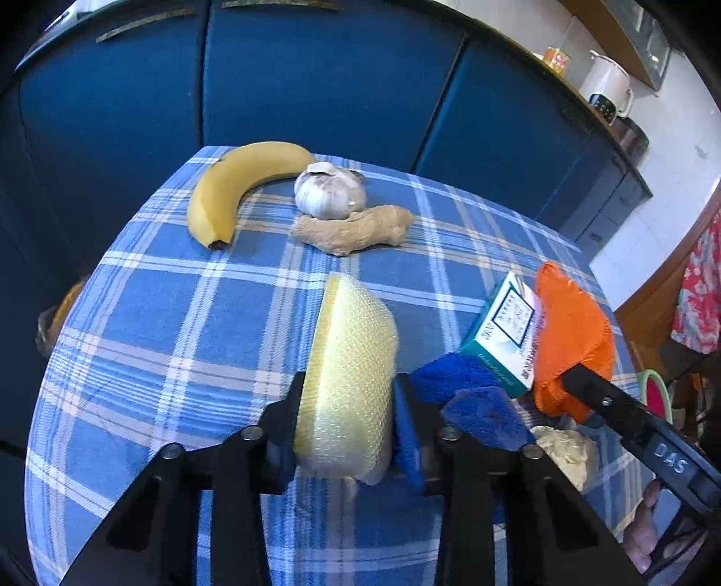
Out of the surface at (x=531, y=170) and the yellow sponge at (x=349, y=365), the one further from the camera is the surface at (x=531, y=170).
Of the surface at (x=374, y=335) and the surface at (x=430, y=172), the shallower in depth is the surface at (x=374, y=335).
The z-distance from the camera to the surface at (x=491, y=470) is 6.5 centimeters.
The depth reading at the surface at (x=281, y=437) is 7.7 centimeters.
